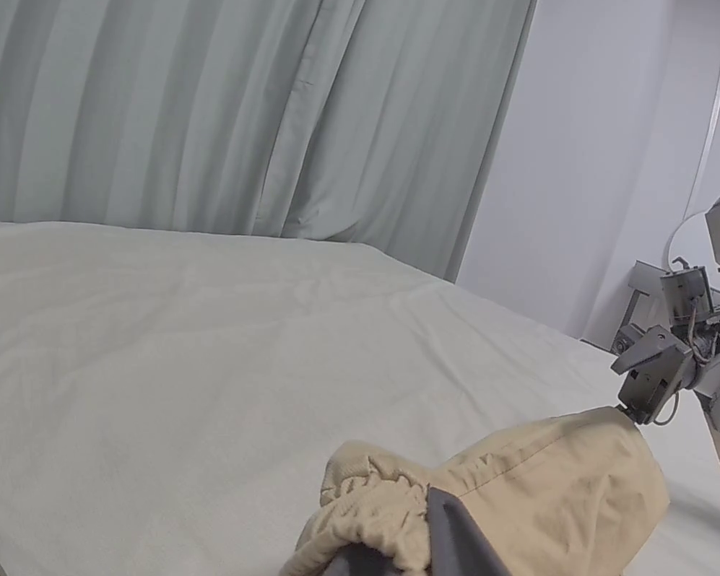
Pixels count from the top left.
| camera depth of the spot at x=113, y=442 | 11.3 in |
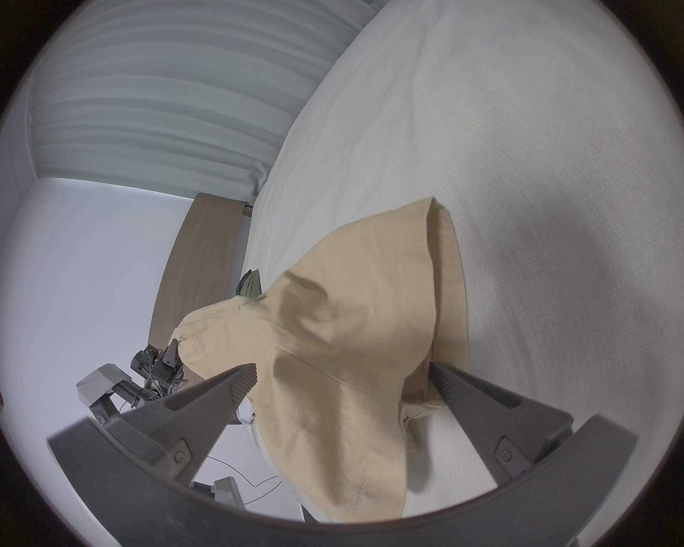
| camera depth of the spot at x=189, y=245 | 37.7 in |
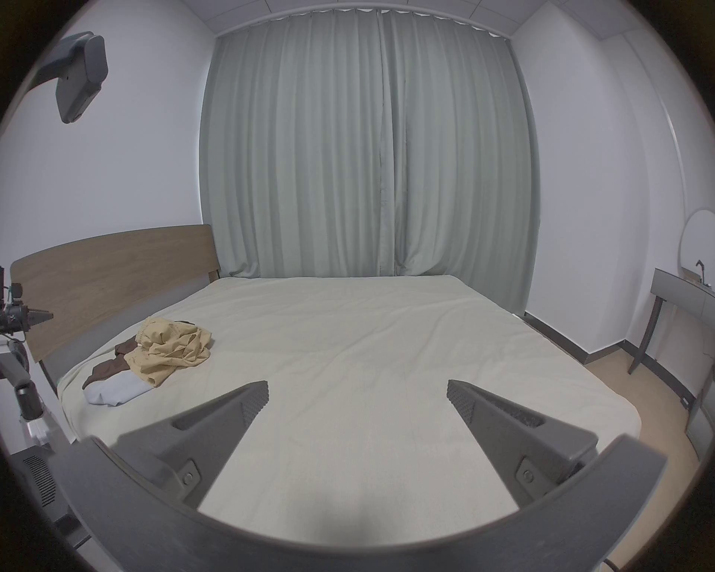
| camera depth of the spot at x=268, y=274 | 59.5 in |
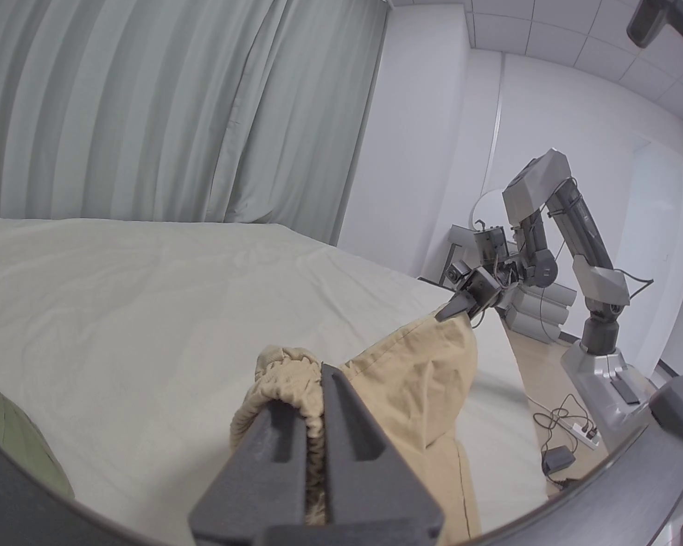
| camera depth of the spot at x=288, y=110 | 49.8 in |
